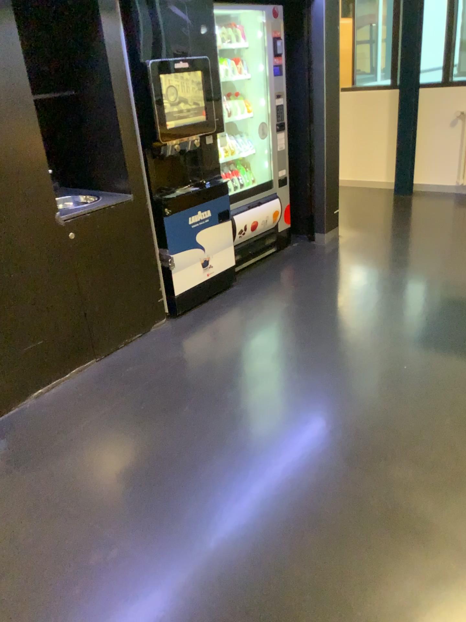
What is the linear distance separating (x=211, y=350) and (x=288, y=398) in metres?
0.64

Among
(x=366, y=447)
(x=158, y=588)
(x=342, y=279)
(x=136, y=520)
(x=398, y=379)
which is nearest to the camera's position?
(x=158, y=588)

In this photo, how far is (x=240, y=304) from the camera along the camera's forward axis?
3.46 m

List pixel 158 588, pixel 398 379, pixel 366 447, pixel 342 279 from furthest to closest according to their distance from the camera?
pixel 342 279 → pixel 398 379 → pixel 366 447 → pixel 158 588

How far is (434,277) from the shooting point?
3553 millimetres

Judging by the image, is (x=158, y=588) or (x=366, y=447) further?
(x=366, y=447)

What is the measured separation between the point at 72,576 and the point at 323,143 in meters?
3.52

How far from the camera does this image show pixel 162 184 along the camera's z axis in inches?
123

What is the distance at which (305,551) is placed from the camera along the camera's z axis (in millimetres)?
1670

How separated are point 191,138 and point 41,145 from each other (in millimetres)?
931

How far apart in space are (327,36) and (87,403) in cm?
314

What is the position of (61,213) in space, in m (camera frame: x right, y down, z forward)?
(-0.85, -0.45, 2.56)

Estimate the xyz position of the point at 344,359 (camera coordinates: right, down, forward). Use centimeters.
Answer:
(60, 29, 272)

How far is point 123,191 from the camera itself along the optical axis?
9.44 ft

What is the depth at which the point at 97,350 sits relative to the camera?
2910 mm

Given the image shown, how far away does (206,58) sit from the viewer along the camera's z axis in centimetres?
307

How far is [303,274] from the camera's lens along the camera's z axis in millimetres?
3828

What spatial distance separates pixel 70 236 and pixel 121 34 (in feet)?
3.59

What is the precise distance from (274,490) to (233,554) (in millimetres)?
305

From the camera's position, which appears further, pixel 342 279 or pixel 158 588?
pixel 342 279

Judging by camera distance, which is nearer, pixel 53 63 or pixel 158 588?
pixel 158 588

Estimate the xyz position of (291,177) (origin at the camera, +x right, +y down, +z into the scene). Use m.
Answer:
(0.49, -1.05, 4.25)

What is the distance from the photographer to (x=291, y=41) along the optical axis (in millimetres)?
3838
